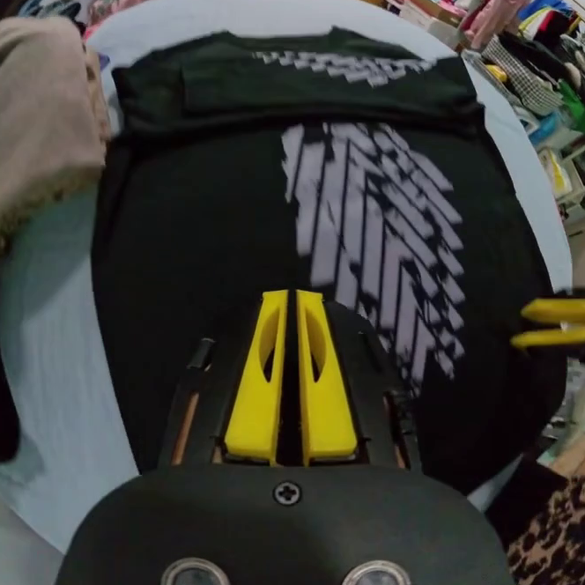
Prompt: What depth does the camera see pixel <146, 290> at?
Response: 7.7 in.

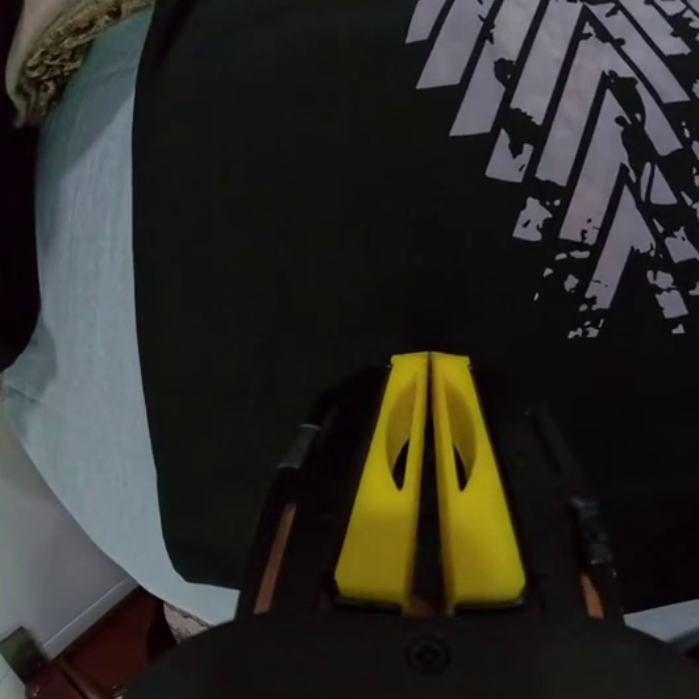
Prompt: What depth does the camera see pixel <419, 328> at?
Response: 6.8 in.

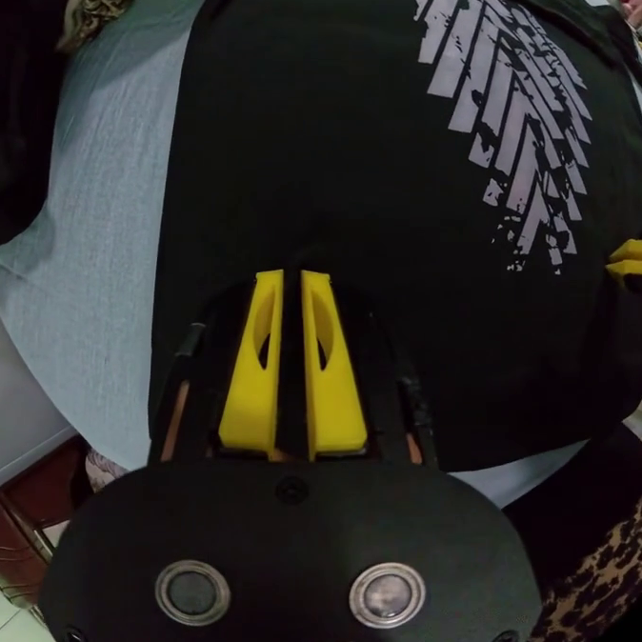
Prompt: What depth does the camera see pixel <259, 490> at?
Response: 2.0 in.

